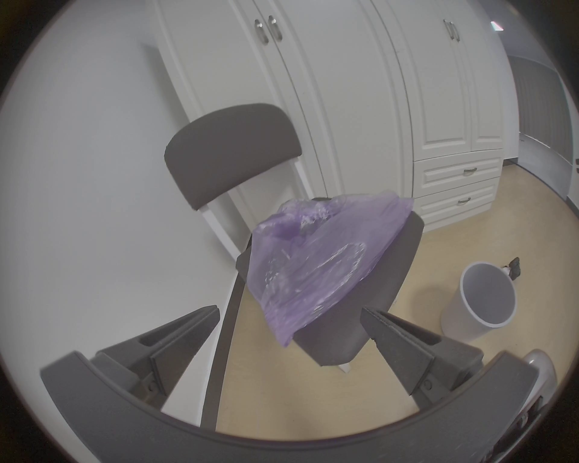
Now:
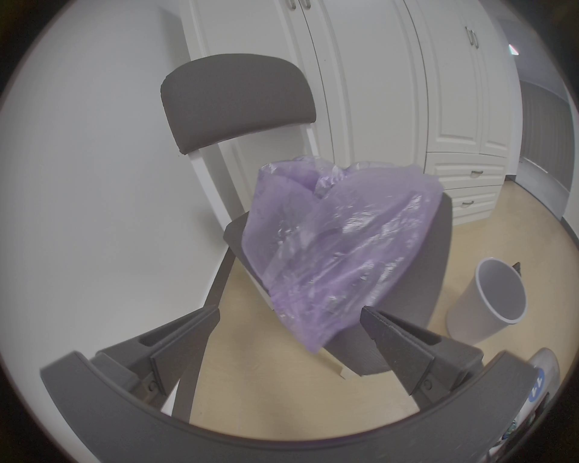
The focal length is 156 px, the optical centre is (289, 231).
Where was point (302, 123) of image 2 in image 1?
[290, 159]
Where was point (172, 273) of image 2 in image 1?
[195, 292]
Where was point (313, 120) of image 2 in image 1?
[299, 154]
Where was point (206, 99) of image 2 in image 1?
[204, 162]
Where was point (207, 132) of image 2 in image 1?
[210, 190]
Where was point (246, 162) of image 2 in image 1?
[247, 193]
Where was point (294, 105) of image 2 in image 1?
[280, 145]
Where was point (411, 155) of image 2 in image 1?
[398, 166]
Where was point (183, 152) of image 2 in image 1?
[194, 208]
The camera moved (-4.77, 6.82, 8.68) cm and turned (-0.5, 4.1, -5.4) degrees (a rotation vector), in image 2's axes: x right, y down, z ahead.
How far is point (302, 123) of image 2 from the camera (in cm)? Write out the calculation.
Same point in image 1: (290, 159)
Lens distortion: too large to triangulate
Estimated depth ≈ 40.1 cm
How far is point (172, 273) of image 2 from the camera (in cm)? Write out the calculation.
Same point in image 1: (195, 292)
Lens distortion: too large to triangulate
Estimated depth ≈ 46.5 cm
